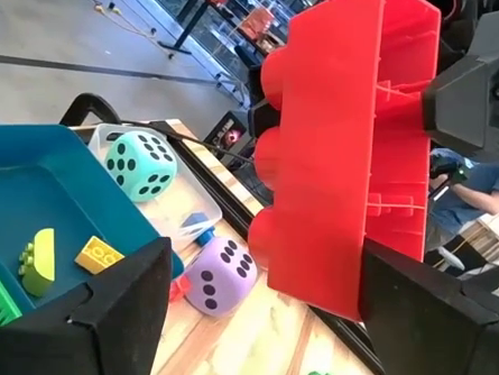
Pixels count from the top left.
> To move the view from the cyan die @ (139, 163) over to the hollow underside, should the frame pan right or left?
right
> Would a rule saying the gripper must be to the left of the hollow underside, in the camera's view, be satisfied?
yes
> With only the camera's flash as light, would the hollow underside receive less flash light than the cyan die @ (139, 163)?
no
> Which fits the blank to make this true, farther from or closer to: 'the cyan die @ (139, 163) is ___ the camera than the hollow underside'?
farther from
